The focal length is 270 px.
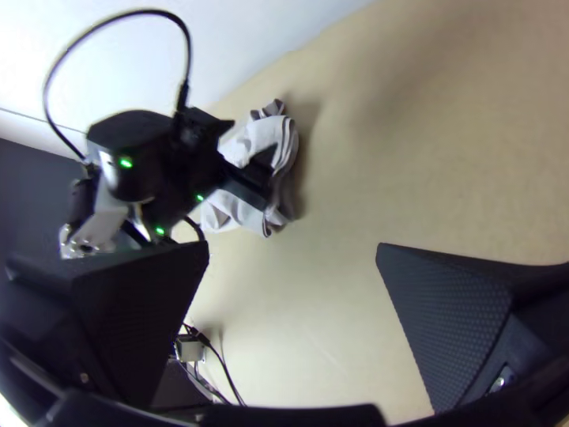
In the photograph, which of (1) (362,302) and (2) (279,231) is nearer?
(1) (362,302)

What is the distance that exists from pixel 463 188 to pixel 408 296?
20.8 centimetres

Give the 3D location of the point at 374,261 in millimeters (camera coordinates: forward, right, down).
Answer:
(302, 103, 58)

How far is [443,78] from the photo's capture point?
0.810ft

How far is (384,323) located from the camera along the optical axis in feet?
0.913

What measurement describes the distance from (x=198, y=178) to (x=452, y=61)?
314 millimetres

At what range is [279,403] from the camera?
38.4 centimetres

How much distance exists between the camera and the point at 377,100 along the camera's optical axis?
1.052 feet

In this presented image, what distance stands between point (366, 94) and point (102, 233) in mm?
355

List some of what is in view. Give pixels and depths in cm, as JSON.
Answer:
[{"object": "shirt", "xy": [263, 137], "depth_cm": 45.3}]

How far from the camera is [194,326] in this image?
0.662 m

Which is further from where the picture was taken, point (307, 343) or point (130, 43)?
point (130, 43)

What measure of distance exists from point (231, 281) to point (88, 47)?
0.642 meters

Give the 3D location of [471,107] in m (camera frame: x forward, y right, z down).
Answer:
(0.222, 0.200, -0.107)

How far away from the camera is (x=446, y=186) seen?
0.244m

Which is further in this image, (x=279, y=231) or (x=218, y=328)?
(x=218, y=328)

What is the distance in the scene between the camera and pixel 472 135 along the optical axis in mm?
222

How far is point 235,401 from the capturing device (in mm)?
483
